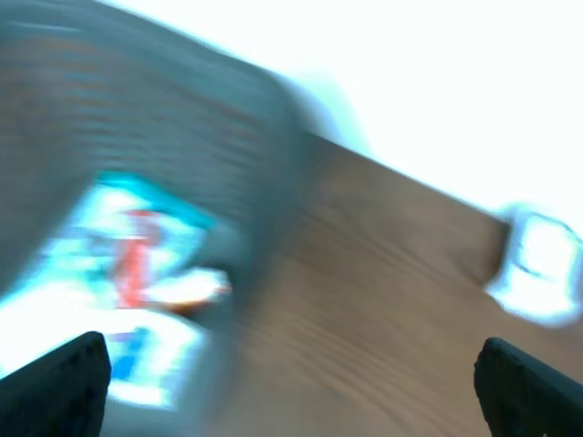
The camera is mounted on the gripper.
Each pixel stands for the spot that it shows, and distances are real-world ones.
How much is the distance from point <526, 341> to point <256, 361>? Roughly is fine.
about 38 centimetres
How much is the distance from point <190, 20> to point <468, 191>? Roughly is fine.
about 48 centimetres
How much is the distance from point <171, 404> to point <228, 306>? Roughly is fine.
about 13 centimetres
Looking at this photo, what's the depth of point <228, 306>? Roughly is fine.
about 51 centimetres
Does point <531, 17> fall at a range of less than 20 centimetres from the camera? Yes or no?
no
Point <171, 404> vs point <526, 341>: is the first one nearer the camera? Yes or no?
yes
